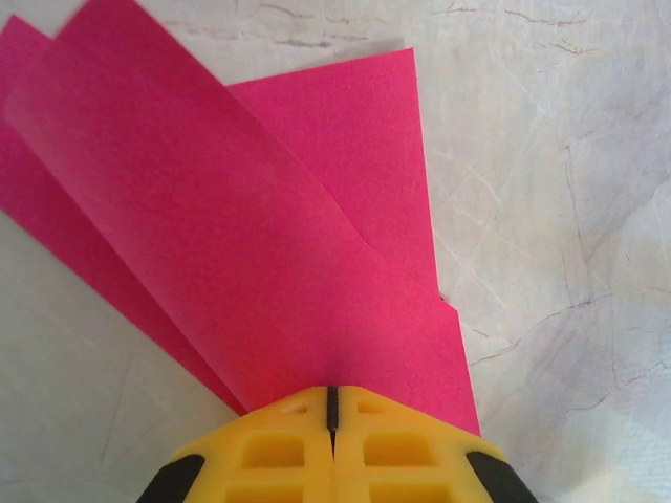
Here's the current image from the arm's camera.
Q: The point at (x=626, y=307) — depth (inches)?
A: about 6.0 inches
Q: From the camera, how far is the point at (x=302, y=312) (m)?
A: about 0.081 meters
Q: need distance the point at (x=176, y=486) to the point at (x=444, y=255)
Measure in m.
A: about 0.073 meters
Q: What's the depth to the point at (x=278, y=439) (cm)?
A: about 7.0 centimeters
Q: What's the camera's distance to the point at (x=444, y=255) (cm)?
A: about 9.9 centimeters
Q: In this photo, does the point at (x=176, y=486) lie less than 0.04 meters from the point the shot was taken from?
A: no
